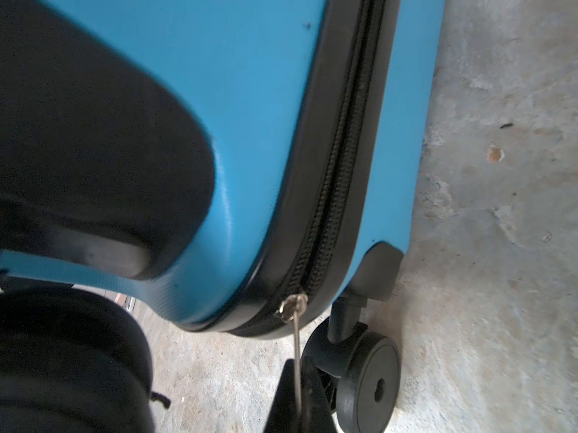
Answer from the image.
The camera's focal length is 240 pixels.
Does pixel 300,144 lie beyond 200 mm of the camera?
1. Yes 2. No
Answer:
2
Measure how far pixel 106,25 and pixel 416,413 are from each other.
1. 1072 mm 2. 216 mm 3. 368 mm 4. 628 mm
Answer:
2
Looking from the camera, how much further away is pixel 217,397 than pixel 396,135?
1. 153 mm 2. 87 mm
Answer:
1
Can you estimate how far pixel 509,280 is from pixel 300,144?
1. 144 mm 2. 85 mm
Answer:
1
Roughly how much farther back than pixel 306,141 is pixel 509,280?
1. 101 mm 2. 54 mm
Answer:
2
